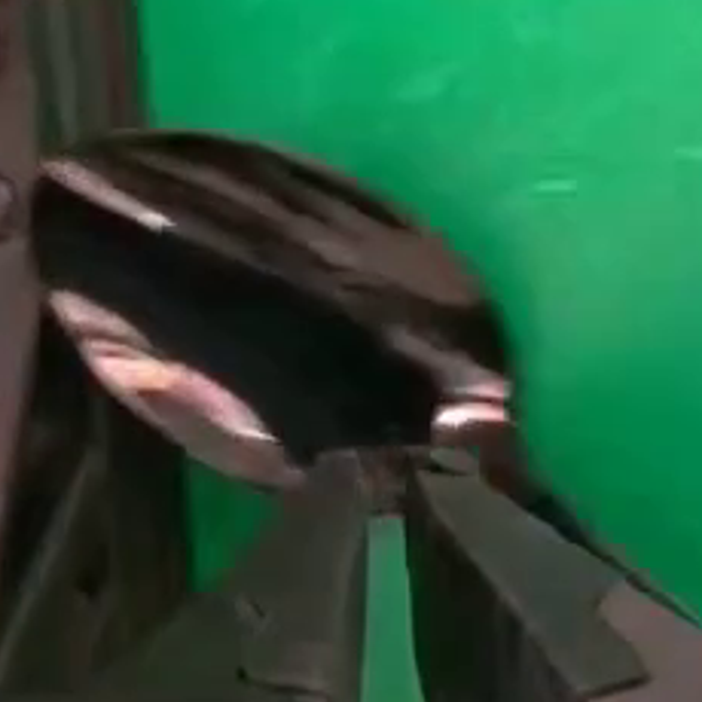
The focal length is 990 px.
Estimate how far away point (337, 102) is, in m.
0.139
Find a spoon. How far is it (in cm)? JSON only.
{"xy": [257, 328], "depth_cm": 12.4}
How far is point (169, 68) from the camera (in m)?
0.151
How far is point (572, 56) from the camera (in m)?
0.125
